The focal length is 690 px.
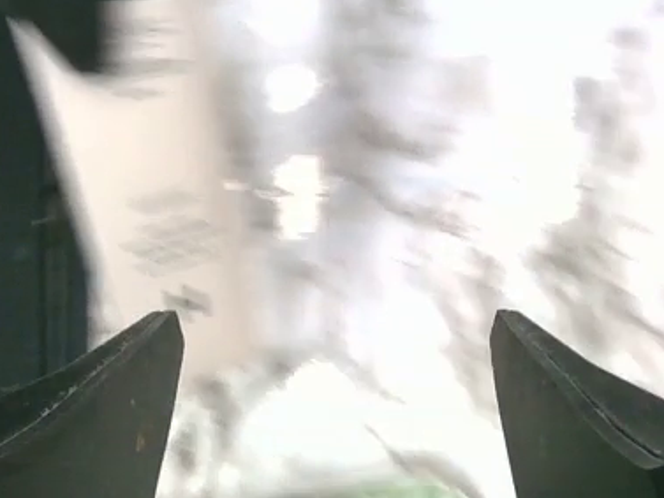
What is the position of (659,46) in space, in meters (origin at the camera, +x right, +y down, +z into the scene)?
(0.183, -0.113, 0.374)

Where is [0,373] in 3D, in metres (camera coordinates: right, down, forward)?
(-0.216, 0.082, 0.461)

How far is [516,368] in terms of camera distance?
0.408 ft

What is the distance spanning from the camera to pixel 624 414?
0.087 meters

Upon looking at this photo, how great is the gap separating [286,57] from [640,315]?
256 mm

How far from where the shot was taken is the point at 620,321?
37.3 centimetres

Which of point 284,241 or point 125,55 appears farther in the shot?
point 284,241

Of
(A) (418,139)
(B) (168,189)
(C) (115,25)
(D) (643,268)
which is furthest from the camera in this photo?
(A) (418,139)

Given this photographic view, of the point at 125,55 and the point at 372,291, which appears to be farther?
the point at 372,291

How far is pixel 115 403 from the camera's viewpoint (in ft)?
0.362

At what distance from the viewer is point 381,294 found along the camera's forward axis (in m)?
0.405

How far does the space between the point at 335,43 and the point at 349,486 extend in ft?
0.866

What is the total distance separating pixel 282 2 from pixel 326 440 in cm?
26.8

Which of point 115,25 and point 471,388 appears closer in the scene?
point 115,25

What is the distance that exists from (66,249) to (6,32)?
6.11 inches

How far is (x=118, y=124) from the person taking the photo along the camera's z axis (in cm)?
23.3

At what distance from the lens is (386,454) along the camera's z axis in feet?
1.315

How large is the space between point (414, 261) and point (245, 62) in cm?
16.3

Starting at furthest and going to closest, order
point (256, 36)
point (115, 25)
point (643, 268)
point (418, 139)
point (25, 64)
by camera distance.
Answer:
point (25, 64) > point (256, 36) > point (418, 139) > point (643, 268) > point (115, 25)

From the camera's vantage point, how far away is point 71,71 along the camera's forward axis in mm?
211

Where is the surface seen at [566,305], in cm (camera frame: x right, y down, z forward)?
(13.1, 3.1, 38.1)

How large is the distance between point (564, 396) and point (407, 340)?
0.307 metres

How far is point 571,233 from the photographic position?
1.251ft
